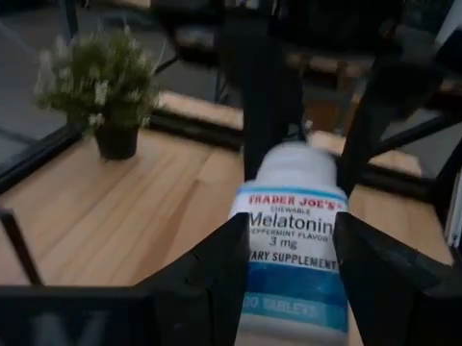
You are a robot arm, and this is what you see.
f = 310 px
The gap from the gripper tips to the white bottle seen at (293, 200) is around 1 centimetre.
